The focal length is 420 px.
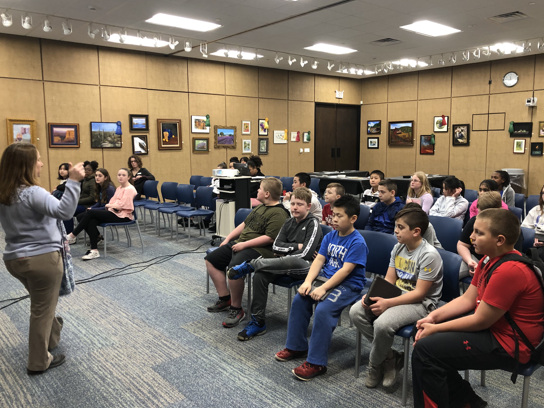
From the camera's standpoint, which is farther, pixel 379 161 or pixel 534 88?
pixel 379 161

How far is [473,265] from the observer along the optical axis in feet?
11.0

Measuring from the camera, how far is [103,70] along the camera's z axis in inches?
376

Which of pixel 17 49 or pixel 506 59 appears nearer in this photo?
pixel 17 49

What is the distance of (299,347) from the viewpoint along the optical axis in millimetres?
3029

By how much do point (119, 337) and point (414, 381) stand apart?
2.40m

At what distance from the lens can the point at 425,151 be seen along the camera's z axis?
12.8 metres

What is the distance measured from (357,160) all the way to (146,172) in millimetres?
8214

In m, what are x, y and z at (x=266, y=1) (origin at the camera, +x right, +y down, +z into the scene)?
(-0.10, -3.26, 6.74)

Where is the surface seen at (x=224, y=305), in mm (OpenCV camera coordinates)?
(-449, 962, 4010)

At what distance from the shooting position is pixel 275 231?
3.70 m

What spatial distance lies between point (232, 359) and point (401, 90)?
39.5 feet

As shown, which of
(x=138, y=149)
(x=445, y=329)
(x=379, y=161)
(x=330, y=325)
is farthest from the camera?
(x=379, y=161)

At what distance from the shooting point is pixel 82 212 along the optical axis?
653cm

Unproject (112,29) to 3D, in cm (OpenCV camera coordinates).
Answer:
(-314, -344, 830)

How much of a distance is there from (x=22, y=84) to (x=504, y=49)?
10694 millimetres

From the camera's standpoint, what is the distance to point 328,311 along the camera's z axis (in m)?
2.76

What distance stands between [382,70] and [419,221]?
1104cm

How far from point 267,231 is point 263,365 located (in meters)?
1.16

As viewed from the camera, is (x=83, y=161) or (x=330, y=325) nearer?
(x=330, y=325)

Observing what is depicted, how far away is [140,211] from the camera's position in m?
9.78

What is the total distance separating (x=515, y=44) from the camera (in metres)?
9.51

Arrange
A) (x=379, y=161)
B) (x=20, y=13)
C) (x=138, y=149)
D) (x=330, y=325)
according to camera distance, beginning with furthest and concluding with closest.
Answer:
(x=379, y=161) > (x=138, y=149) > (x=20, y=13) > (x=330, y=325)
